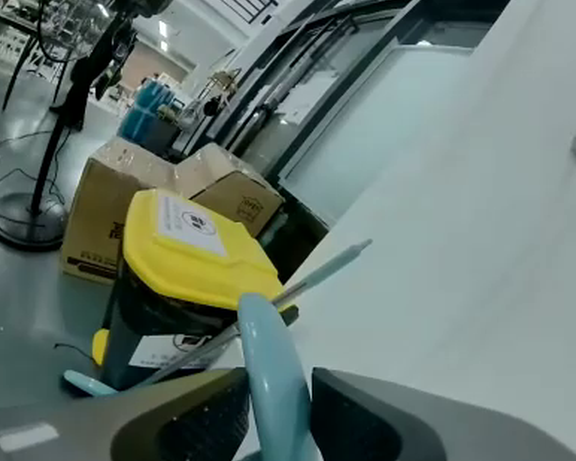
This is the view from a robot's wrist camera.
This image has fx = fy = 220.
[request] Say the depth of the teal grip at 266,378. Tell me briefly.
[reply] Along the camera's viewing axis, the teal grip at 266,378 is 9.4 centimeters out.
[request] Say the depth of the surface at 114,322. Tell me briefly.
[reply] Along the camera's viewing axis, the surface at 114,322 is 39.5 centimeters out.
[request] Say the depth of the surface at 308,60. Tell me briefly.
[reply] Along the camera's viewing axis, the surface at 308,60 is 182.0 centimeters out.
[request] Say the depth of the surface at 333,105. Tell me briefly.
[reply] Along the camera's viewing axis, the surface at 333,105 is 132.1 centimeters out.
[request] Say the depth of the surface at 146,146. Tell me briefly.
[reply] Along the camera's viewing axis, the surface at 146,146 is 269.1 centimeters out.
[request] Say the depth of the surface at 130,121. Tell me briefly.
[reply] Along the camera's viewing axis, the surface at 130,121 is 267.8 centimeters out.
